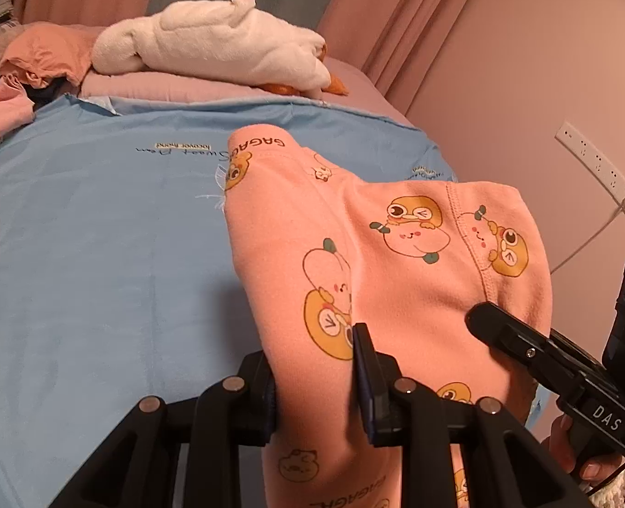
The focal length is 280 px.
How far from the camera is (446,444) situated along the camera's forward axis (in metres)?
0.052

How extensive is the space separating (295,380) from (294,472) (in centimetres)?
3.6

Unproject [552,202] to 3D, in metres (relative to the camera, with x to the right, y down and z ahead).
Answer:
(0.946, -0.218, 0.818)

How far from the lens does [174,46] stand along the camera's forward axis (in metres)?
0.421

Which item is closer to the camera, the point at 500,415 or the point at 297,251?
the point at 500,415

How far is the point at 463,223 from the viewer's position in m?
0.153

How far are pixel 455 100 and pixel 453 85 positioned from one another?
0.095 meters

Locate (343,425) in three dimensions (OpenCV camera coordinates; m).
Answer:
(0.010, 0.058, 0.084)

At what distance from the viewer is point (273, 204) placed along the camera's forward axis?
4.59 inches

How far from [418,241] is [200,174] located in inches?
14.68

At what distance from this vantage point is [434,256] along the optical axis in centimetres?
14.1

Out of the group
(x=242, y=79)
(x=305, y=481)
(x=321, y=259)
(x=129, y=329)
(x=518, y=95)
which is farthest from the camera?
(x=518, y=95)

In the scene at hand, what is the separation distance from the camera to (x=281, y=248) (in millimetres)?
105

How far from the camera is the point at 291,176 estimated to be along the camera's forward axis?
13.4cm

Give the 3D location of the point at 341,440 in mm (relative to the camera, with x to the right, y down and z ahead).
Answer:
(9, 63, 82)

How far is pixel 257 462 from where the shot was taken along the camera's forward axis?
18.3 centimetres

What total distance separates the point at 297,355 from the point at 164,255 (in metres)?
0.265

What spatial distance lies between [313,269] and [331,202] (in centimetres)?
5.8

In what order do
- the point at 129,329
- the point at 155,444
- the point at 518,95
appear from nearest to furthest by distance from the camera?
the point at 155,444 → the point at 129,329 → the point at 518,95

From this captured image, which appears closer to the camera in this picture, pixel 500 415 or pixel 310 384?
pixel 500 415

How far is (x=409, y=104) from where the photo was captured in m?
1.423

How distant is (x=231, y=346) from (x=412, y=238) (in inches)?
7.64

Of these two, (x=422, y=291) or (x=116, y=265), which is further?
(x=116, y=265)
